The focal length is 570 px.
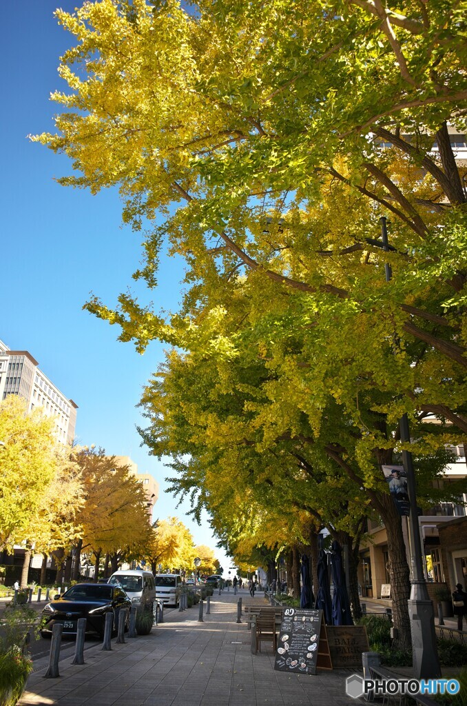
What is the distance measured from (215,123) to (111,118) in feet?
6.80

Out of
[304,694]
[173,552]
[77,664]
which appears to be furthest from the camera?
[173,552]

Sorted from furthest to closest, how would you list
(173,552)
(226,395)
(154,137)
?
(173,552)
(226,395)
(154,137)

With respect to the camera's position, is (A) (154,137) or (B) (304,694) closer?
(A) (154,137)

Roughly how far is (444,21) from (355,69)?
1057 millimetres

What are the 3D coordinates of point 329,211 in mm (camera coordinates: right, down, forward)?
(1915, -2821, 11344)

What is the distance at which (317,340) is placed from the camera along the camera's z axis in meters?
7.92

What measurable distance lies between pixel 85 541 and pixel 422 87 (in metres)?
37.2

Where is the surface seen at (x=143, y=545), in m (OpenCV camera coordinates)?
(-7.27, 15.52, 46.06)

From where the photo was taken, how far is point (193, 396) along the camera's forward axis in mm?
13477

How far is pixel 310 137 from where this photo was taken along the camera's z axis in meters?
6.20

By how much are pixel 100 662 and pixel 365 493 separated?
8301 millimetres

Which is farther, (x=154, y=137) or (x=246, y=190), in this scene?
(x=154, y=137)

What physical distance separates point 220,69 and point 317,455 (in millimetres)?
9609

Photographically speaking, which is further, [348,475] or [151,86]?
[348,475]

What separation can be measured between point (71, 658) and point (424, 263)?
1095cm

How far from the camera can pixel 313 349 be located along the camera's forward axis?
8.05 metres

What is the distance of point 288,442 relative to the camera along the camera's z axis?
1487 centimetres

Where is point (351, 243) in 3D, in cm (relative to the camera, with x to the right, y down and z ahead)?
(233, -216, 1124)

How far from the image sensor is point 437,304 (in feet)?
36.6

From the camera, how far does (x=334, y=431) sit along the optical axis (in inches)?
516

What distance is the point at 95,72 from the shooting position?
9703mm

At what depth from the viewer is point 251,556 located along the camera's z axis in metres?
56.7
